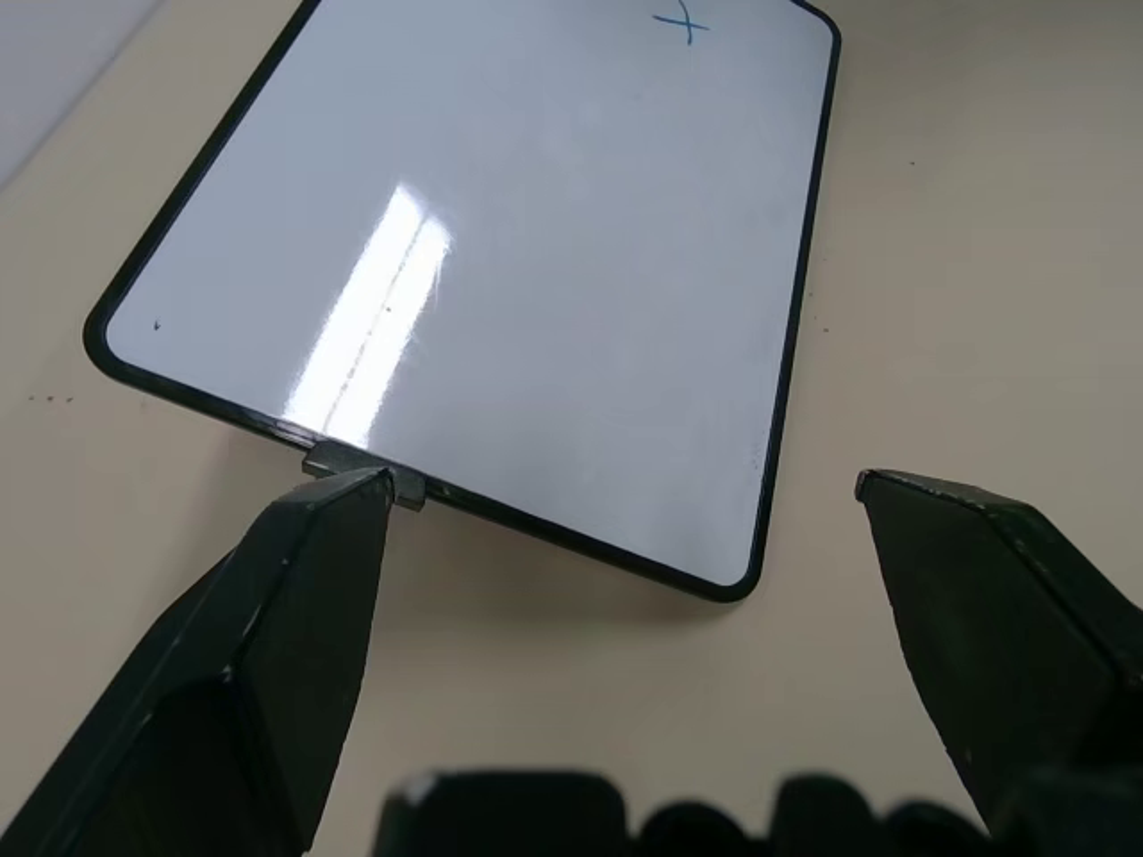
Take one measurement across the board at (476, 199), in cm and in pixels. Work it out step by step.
Real span ≈ 15.9 cm
Edge pixels: (230, 110), (796, 316)
Span in pixels = sqrt((796 - 230)^2 + (316 - 110)^2) = 602 px
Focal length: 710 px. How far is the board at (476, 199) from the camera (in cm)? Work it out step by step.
Depth = focal length * real span / span in pixels = 710 * 15.9 / 602 = 18.8 cm
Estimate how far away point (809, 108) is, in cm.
24.3
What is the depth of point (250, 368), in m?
0.14
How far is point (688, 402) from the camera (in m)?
0.19
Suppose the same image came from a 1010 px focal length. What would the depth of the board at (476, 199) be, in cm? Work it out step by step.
Depth = focal length * real span / span in pixels = 1010 * 15.9 / 602 = 26.7 cm
